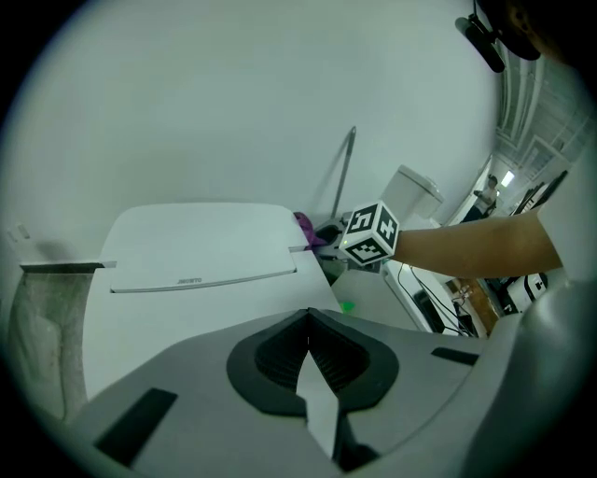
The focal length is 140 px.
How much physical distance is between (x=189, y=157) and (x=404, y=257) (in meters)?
0.633

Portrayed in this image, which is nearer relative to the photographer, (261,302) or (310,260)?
(261,302)

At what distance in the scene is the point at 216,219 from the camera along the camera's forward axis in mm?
262

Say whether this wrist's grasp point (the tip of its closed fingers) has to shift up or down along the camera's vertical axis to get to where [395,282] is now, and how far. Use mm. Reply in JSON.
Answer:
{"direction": "down", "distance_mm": 103}

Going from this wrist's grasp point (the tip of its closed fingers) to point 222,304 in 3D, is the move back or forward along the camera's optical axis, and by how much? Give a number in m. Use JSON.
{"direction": "forward", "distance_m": 0.060}

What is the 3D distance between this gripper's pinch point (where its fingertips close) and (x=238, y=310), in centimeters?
13.0

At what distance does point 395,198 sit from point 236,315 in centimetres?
51.6

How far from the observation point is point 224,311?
6.54 inches

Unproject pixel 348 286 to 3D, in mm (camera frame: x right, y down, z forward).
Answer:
(208, 228, 626)

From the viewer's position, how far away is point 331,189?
667 millimetres

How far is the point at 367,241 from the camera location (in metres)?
0.193

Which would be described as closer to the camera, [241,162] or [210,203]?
[210,203]

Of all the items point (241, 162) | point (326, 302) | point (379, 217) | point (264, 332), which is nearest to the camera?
point (264, 332)

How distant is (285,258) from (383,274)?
402 mm

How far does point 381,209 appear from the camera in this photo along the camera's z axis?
196mm

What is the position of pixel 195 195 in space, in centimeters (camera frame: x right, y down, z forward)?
(-40.1, -15.5, 43.2)

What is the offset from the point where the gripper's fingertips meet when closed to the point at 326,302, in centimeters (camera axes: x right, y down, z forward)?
(3.0, 5.8, 11.9)

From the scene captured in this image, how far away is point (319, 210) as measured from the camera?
736 mm

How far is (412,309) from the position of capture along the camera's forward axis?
36.4 cm

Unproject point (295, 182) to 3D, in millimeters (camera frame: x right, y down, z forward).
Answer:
(-37, -231, 565)

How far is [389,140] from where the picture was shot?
0.555 m

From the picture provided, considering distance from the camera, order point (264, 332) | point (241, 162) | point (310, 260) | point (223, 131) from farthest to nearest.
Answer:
point (241, 162) > point (223, 131) > point (310, 260) > point (264, 332)

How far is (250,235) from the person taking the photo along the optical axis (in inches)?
10.65

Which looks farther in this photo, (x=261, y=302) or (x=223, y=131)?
(x=223, y=131)

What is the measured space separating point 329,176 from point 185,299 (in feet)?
2.119

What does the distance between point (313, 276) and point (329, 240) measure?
117 mm

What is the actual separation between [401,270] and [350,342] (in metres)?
0.557
